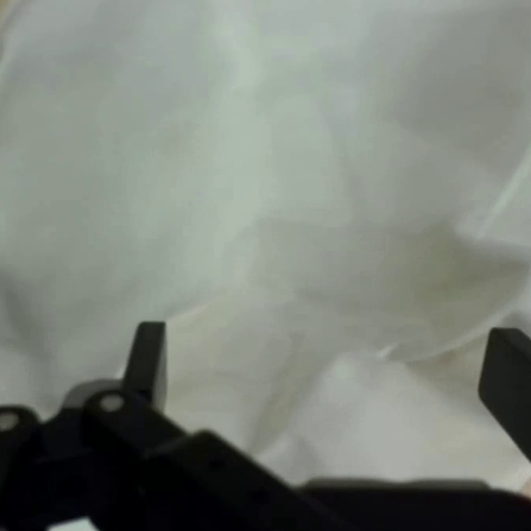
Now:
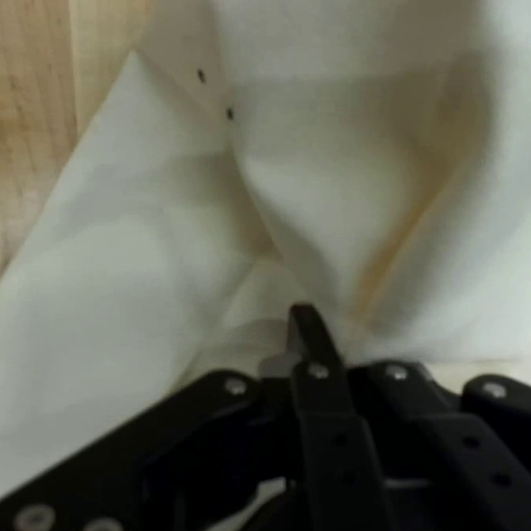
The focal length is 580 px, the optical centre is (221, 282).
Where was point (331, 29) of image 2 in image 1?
out of view
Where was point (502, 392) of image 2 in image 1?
on the gripper
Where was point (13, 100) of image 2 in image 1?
out of view
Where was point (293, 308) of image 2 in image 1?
moved
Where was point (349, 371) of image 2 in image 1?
on the gripper
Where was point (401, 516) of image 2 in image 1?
on the gripper
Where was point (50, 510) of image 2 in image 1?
on the gripper
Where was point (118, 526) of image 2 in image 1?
on the gripper
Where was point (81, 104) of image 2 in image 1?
out of view
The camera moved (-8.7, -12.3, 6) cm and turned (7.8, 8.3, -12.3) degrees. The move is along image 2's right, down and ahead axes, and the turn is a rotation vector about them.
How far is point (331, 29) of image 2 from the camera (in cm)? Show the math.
In image 1: out of view, so can't triangulate
Estimated depth: about 14.0 cm
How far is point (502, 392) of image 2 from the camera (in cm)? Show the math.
In image 1: it moves with the camera, so can't triangulate
Estimated depth: about 11.7 cm
